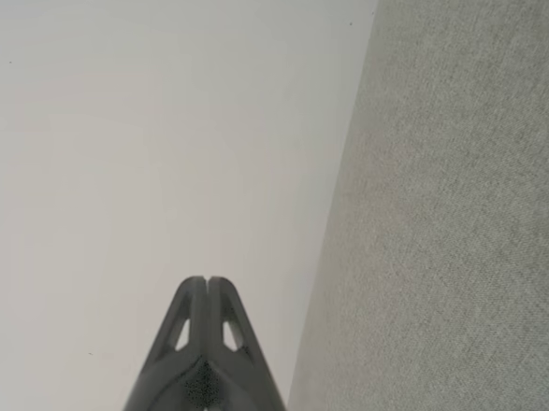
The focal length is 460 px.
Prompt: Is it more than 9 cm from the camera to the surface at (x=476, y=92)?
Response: yes

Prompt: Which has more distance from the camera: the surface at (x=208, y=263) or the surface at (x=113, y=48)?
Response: The surface at (x=208, y=263) is farther.

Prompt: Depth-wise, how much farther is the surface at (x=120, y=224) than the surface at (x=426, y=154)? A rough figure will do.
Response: The gap is 41 cm.

